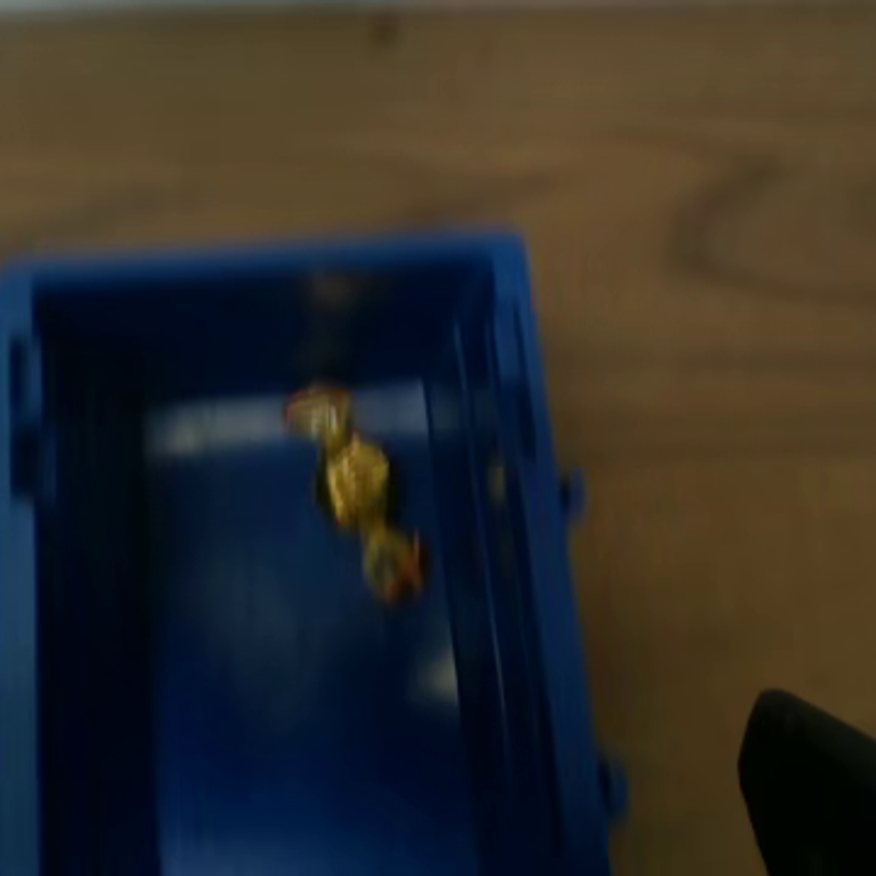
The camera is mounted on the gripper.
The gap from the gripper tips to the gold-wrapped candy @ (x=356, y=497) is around 11 centimetres.
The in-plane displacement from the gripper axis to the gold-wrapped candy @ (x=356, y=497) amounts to 1 centimetre to the left and 4 centimetres down.
